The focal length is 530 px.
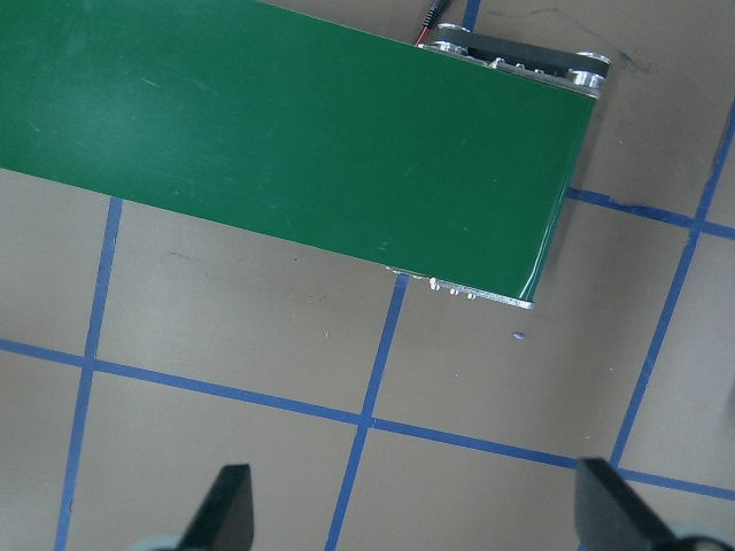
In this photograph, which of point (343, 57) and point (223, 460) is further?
point (223, 460)

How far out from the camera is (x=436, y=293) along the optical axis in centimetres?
46.1

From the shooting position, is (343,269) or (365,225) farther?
(343,269)

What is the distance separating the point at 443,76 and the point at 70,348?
1.239 ft

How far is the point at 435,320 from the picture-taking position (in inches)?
18.33

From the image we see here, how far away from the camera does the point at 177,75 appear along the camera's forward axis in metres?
0.355

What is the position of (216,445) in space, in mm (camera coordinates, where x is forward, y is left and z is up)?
(477, 140, -154)

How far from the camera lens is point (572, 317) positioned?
471mm

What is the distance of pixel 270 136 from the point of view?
36.4 cm

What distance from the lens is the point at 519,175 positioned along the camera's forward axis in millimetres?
377

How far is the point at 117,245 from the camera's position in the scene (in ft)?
1.446

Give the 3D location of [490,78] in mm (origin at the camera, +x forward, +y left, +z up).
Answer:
(362, -81, 134)

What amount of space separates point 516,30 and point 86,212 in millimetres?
379

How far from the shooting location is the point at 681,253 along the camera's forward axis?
0.466 metres

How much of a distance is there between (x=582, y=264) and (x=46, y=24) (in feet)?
1.451

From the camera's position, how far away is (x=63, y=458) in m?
0.472

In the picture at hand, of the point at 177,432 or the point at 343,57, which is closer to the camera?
the point at 343,57

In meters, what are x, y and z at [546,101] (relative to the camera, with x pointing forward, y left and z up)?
(0.367, -0.120, 0.120)

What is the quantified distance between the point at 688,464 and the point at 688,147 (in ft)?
0.971

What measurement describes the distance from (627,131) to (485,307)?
0.189 metres

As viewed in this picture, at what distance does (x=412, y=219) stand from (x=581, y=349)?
21.6 cm
